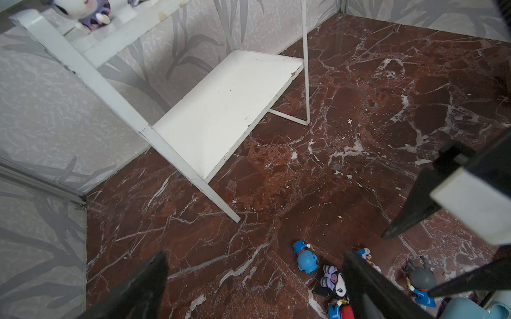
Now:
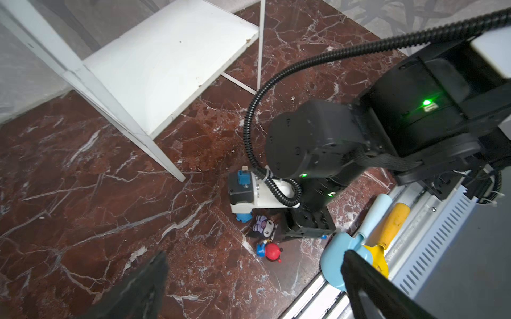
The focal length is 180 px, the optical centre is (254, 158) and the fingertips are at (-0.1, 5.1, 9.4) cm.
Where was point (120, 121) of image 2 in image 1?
[179, 169]
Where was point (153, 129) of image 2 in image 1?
[208, 173]
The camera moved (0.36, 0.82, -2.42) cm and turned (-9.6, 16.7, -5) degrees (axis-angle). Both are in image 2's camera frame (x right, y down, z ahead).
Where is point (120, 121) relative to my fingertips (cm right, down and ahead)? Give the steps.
Match in image 1: (179, 169)
Lens distortion: small
With the camera's turn undone = (179, 169) rotated by (9.6, -16.7, 5) degrees = (106, 127)
Shift in x = 106 - 120 = -14 px
Pixels from centre = 106 - 254 = -148 px
Depth = (focal length * move right - pixels from centre * move ahead) / shift = (180 * 0.36 - (-148) * (-2.42)) / (-14) = (64.8 - 358.16) / (-14) = -293.36 / (-14) = 21.0 cm
Right of the camera: about -15.8 cm
Down from the camera: about -4.0 cm
Offset = (right, down, depth) - fingertips = (-15.8, -4.0, 21.0) - (-0.1, 5.1, 9.4) = (-15.7, -9.1, 11.6) cm
Would the fingertips close on that exact spot? no
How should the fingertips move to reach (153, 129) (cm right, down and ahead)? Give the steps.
Match in image 1: (208, 173)
Lens distortion: small
With the camera's turn undone = (208, 173) rotated by (9.6, -16.7, 5) degrees = (146, 135)
Shift in x = 146 - 153 = -7 px, too small to triangulate
Depth: about 25.5 cm
Right of the camera: about -14.4 cm
Down from the camera: about -3.9 cm
Offset = (right, down, depth) - fingertips = (-14.4, -3.9, 25.5) - (-0.1, 5.1, 9.4) = (-14.3, -9.0, 16.1) cm
Would the fingertips close on that exact spot? no
